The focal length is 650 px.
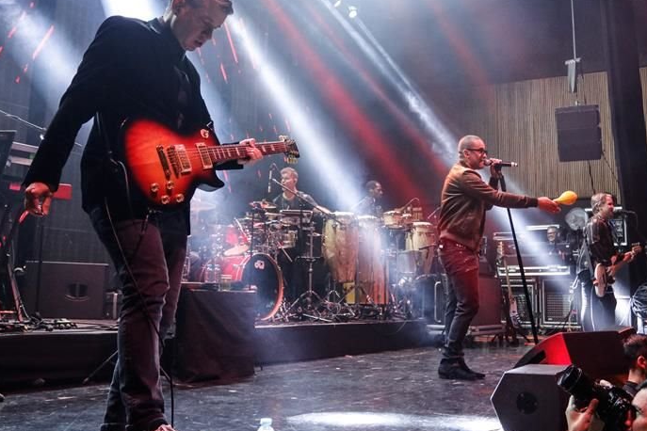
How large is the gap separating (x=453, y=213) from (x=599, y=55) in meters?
10.2

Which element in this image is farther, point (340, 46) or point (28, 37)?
point (340, 46)

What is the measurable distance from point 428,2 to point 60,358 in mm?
11953

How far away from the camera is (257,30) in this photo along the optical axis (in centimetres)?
1236

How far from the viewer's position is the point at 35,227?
24.6 feet

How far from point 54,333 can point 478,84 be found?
40.4 feet

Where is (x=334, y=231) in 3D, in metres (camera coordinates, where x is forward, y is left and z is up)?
(9.26, -0.16, -0.23)

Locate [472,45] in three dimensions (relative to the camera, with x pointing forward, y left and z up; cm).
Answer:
(1482, -348, 397)

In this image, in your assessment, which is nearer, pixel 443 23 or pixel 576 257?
pixel 576 257

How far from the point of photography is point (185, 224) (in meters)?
2.59

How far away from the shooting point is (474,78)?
15.0 meters

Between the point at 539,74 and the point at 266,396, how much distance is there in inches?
470

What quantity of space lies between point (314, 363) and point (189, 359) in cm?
185

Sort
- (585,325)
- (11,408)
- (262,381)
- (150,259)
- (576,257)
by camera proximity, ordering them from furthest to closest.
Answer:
(576,257) → (585,325) → (262,381) → (11,408) → (150,259)

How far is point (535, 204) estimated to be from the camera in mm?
4619

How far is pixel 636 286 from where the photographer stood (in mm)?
9681

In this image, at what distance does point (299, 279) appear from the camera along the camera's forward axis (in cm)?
905

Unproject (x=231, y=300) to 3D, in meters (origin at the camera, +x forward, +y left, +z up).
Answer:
(5.16, 0.73, -0.67)

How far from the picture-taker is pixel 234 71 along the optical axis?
1182 centimetres

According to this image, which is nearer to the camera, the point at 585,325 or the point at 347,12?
the point at 585,325

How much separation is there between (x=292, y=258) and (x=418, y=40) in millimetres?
8539

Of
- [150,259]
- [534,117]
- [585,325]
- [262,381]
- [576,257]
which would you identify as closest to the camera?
[150,259]

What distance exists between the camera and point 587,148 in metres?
10.1
